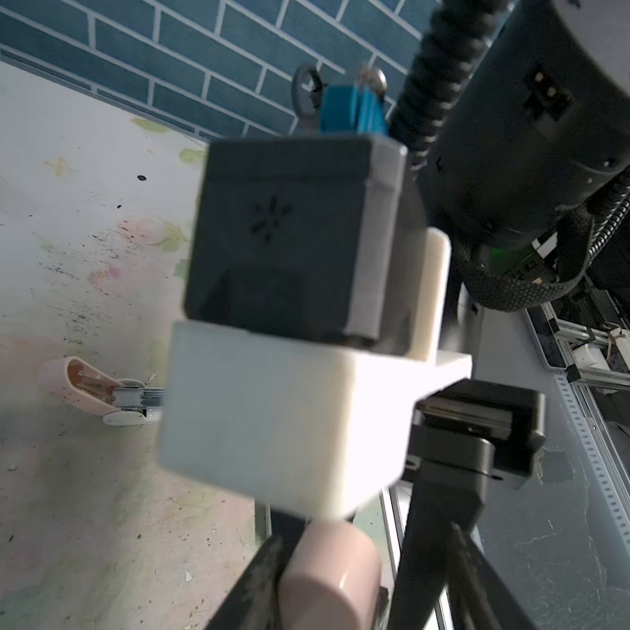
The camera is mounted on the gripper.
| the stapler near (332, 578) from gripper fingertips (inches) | 0.7 |
